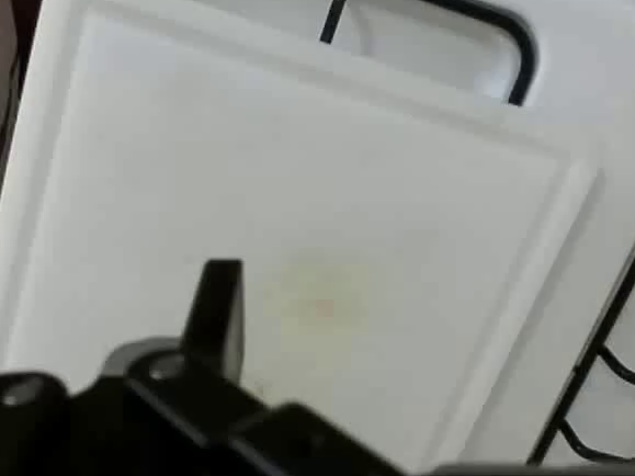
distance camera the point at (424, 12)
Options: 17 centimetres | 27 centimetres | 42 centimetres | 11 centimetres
42 centimetres
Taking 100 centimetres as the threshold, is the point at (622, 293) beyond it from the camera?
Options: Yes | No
No
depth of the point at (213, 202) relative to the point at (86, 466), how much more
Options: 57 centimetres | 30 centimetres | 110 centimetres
30 centimetres
